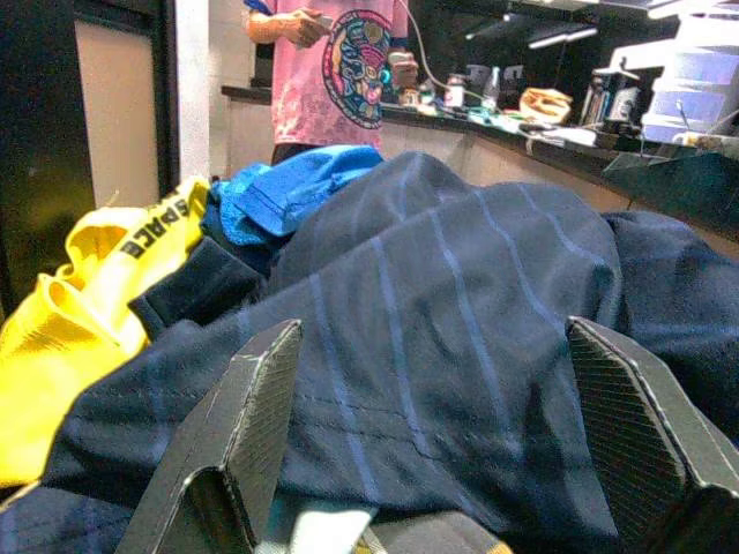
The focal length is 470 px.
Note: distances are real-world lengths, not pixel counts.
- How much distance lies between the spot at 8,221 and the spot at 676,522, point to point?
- About 0.326 m.
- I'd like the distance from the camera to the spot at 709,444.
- About 0.069 m.
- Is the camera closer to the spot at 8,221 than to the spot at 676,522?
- No.
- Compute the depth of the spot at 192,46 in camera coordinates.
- About 1.047 m.
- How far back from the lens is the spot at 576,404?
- About 0.119 m.
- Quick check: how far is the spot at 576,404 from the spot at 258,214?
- About 0.240 m.
